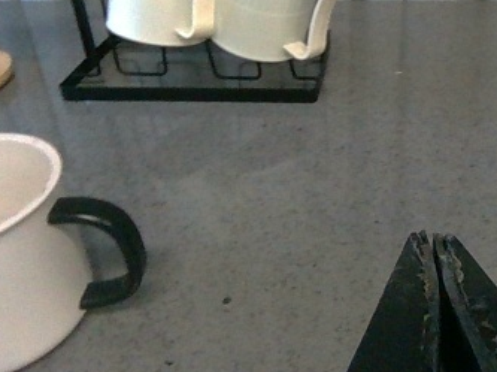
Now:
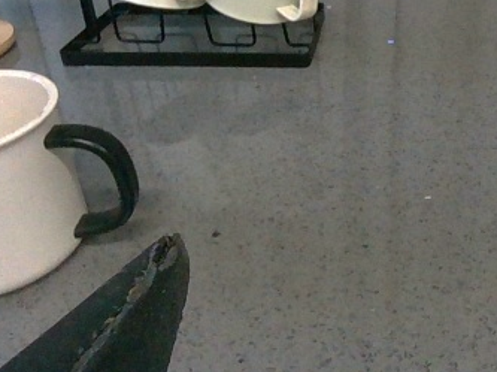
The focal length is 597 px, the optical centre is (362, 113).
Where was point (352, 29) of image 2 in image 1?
[359, 57]
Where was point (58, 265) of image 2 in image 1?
[63, 339]
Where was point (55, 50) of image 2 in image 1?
[55, 82]
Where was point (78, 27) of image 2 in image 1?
[77, 57]
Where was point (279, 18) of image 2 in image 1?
[286, 56]
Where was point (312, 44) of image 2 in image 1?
[319, 76]
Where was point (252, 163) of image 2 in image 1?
[262, 216]
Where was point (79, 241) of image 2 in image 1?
[84, 312]
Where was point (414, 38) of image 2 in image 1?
[423, 67]
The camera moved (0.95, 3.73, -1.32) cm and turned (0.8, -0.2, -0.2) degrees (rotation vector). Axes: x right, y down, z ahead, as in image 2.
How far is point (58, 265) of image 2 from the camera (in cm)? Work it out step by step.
Same point in image 1: (63, 339)
Lens distortion: small
With the camera's turn undone = (63, 339) rotated by (-0.8, 0.2, 0.2) degrees = (63, 347)
Disparity in y = 347 - 265 = 82 px
Pixels from centre = 347 - 113 = 234 px
Depth = (focal length * move down - pixels from centre * move ahead) / disparity = (597 * 3.73 - 234 * (-1.32)) / 82 = (2226.81 - (-308.88)) / 82 = 2535.69 / 82 = 30.9 cm
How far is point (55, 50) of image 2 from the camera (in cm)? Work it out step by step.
Same point in image 1: (55, 82)
Lens distortion: small
With the camera's turn undone = (55, 82) rotated by (-0.8, 0.2, 0.2) degrees = (58, 89)
Disparity in y = 89 - 50 = 39 px
Pixels from centre = 89 - 113 = -24 px
Depth = (focal length * move down - pixels from centre * move ahead) / disparity = (597 * 3.73 - (-24) * (-1.32)) / 39 = (2226.81 - 31.68) / 39 = 2195.13 / 39 = 56.3 cm
